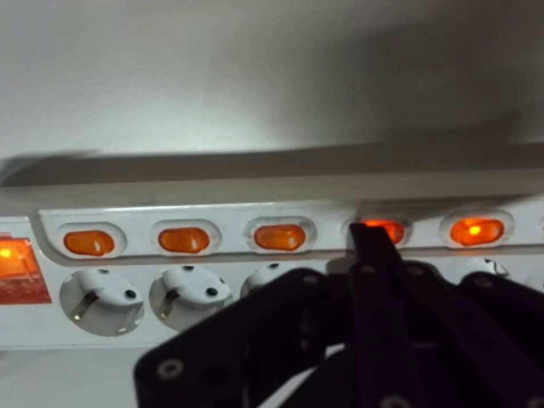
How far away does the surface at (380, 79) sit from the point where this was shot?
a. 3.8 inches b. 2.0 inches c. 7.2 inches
c

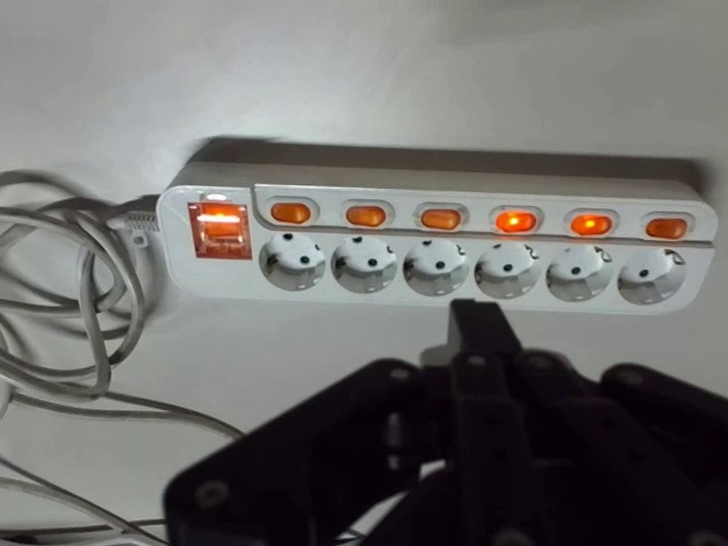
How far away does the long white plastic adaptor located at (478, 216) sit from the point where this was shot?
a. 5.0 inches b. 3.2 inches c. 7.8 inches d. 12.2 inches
d

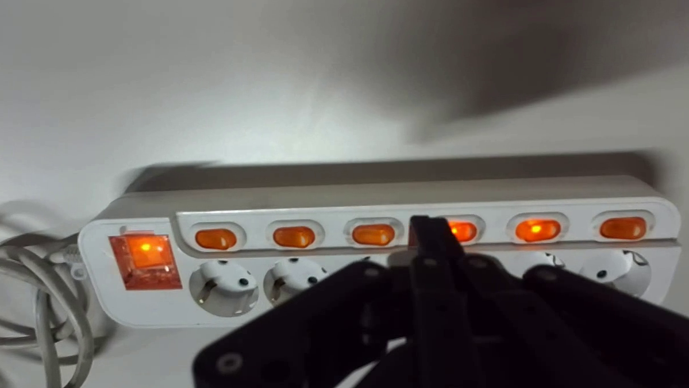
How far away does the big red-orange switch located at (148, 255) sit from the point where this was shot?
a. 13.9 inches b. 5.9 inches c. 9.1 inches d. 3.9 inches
c

